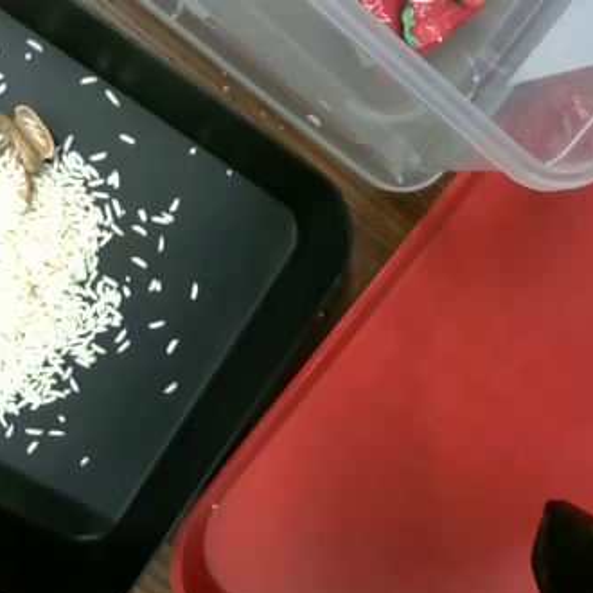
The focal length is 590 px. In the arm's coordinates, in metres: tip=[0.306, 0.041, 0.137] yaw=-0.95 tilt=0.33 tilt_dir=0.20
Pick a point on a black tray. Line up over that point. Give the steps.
Black tray: pixel (78, 522)
Going straight down, the gripper lands at: (204, 352)
Offset right in the image ≈ -0.053 m
Offset up in the image ≈ -0.073 m
Image right, in the arm's axes = (cos(yaw), sin(yaw)) = (cos(-0.95), sin(-0.95)) = (0.582, -0.813)
Image up, in the arm's axes = (-sin(yaw), cos(yaw)) = (0.813, 0.582)
Move = offset right × image right + offset up × image up = -0.053 × (0.582, -0.813) + (-0.073) × (0.813, 0.582) = (-0.090, 0.001) m
Goal = tip + move = (0.306, 0.041) + (-0.090, 0.001) = (0.216, 0.042) m
Length of the move = √((-0.090)² + 0.001²) = 0.090 m
Lined up already (within 0.02 m)? 0.090 ≥ 0.02, so no
